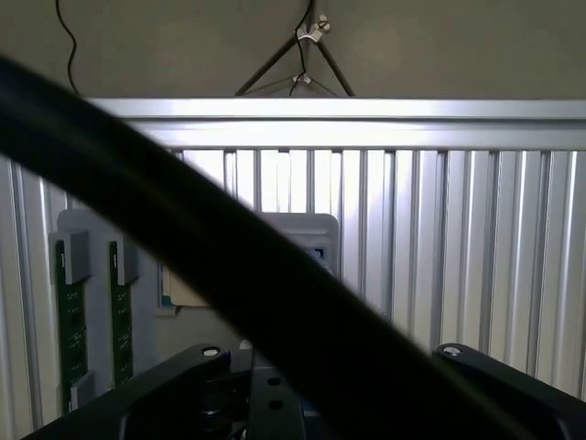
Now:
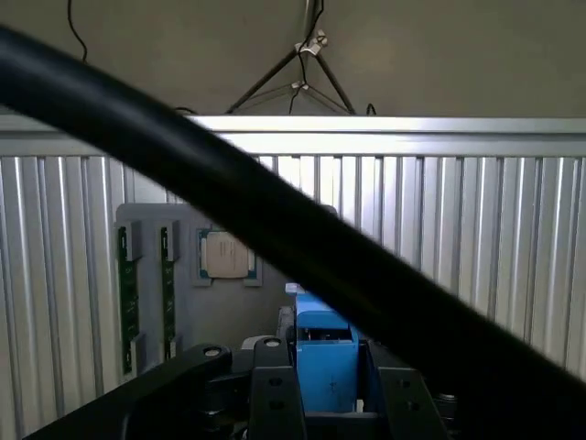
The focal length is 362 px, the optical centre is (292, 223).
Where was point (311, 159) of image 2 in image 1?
[304, 153]
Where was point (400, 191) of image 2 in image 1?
[417, 193]
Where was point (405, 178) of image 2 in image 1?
[423, 177]
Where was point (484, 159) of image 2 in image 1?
[525, 154]
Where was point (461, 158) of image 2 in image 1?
[495, 151]
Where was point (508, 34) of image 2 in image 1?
[526, 21]
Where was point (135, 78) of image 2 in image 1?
[126, 71]
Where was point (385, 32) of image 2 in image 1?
[392, 21]
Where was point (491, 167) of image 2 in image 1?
[533, 163]
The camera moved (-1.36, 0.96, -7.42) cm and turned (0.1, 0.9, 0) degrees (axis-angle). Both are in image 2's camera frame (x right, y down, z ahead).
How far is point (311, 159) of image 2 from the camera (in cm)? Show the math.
Match in image 1: (304, 153)
Lens distortion: small
Without the rotation = (304, 153) rotated by (-0.1, -0.9, 0) degrees = (298, 154)
Parallax in x = 298 - 311 = -13 px
Pixels from centre = 298 - 292 = 6 px
Depth = (focal length * move right - pixels from centre * move ahead) / parallax = (362 * (-1.36) - 6 * (-7.42)) / (-13) = (-492.32 - (-44.52)) / (-13) = -447.8 / (-13) = 34.4 cm
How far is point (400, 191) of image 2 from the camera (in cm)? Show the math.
Match in image 1: (417, 193)
Lens distortion: small
Without the rotation = (417, 193) rotated by (-0.1, -0.9, 0) degrees = (411, 194)
Parallax in x = 411 - 400 = 11 px
Pixels from centre = 411 - 292 = 119 px
Depth = (focal length * move right - pixels from centre * move ahead) / parallax = (362 * (-1.36) - 119 * (-7.42)) / 11 = (-492.32 - (-882.98)) / 11 = 390.66 / 11 = 35.5 cm
